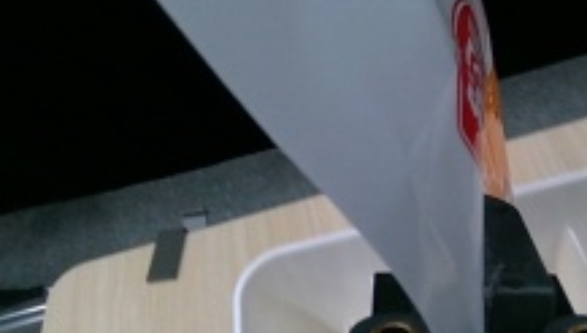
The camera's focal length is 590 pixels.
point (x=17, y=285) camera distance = 1.372m
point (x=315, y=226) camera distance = 0.425m
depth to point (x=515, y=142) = 0.423m
